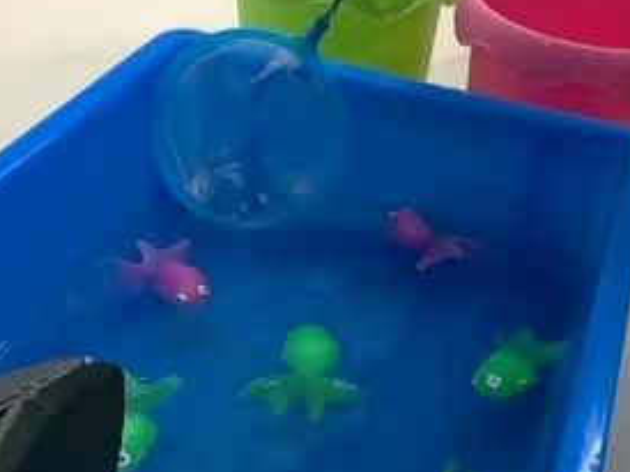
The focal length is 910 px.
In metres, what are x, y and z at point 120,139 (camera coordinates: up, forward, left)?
(0.035, 0.346, 0.071)

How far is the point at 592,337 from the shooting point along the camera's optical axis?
0.235 m

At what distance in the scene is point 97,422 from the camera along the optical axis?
90 mm

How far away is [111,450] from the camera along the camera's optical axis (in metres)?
0.095

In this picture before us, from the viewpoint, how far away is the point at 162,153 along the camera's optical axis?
1.176ft

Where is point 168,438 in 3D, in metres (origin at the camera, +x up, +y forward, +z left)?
(-0.063, 0.283, 0.046)

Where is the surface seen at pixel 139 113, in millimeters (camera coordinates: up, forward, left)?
(45, 354, 66)

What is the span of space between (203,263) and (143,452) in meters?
0.098

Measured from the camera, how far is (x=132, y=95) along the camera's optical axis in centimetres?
35.0

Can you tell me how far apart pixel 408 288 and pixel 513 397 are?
72 millimetres

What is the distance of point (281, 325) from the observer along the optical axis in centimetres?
32.9

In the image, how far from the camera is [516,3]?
1.494 ft

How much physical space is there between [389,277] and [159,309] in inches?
3.52

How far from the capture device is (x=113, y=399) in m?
0.096

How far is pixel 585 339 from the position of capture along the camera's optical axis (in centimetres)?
24.1
